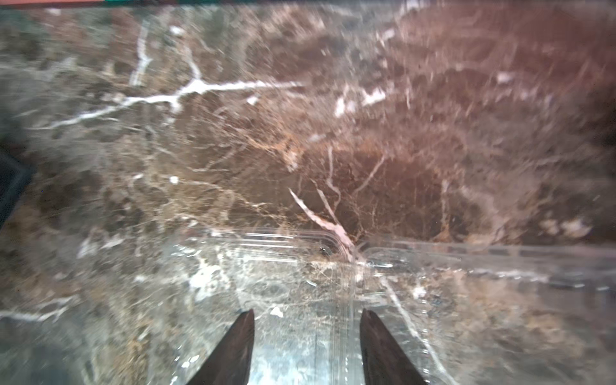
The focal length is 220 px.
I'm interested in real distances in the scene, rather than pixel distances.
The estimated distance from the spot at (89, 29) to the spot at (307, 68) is 25 centimeters.
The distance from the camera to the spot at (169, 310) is 17 centimeters.
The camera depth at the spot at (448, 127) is 17 centimeters.
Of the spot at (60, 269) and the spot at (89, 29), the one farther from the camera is the spot at (89, 29).
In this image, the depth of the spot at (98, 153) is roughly 21 centimeters.
